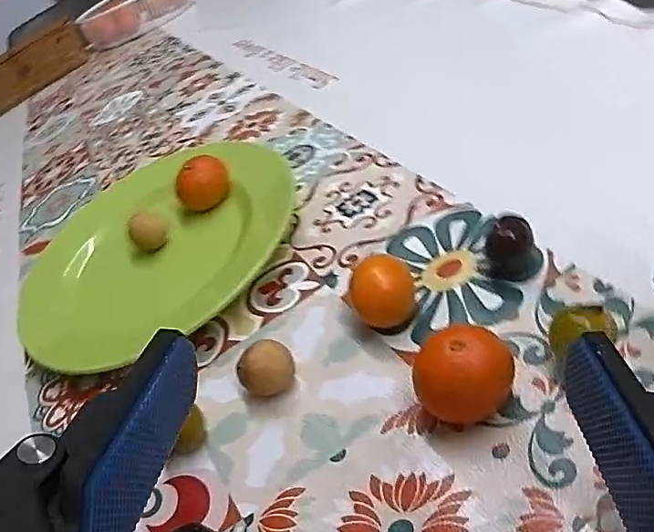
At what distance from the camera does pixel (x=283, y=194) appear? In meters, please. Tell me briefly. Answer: About 0.352 m.
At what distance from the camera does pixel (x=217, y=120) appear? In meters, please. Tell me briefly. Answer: About 0.527 m.
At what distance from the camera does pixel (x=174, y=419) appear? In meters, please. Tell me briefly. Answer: About 0.110 m.
